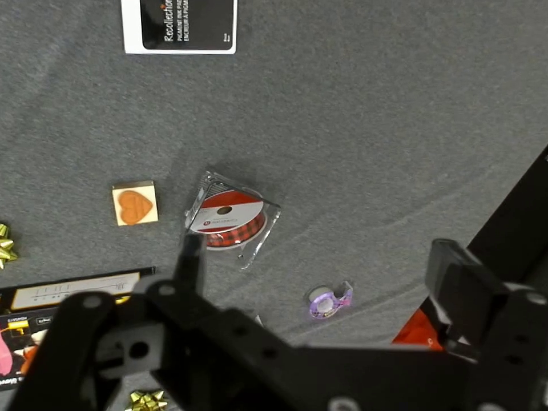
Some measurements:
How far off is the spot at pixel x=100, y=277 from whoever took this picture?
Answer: The depth is 57.1 cm.
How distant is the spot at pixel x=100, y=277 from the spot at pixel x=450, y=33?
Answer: My estimate is 57.7 cm.
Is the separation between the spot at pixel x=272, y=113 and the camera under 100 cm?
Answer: yes
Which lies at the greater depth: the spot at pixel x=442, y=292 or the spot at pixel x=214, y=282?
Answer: The spot at pixel x=214, y=282, I'd say.
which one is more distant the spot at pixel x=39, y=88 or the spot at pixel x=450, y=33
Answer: The spot at pixel x=450, y=33, I'd say.
